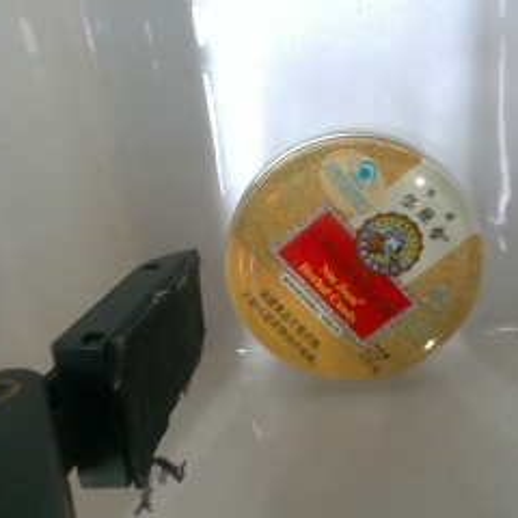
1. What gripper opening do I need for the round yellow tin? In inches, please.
2.6 inches.
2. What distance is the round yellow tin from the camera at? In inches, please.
4.8 inches.
